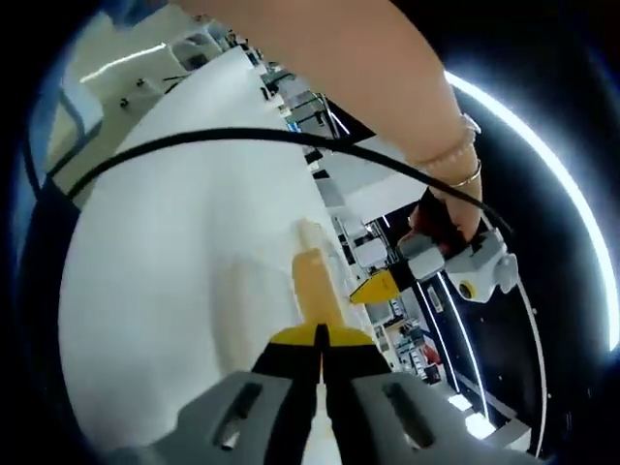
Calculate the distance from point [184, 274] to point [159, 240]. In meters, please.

0.033 m

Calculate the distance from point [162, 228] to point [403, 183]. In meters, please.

3.275 m

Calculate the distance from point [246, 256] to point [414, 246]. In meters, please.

0.189 m

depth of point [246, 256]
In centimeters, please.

23.3 cm

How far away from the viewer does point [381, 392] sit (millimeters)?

47 mm

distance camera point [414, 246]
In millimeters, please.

191 mm

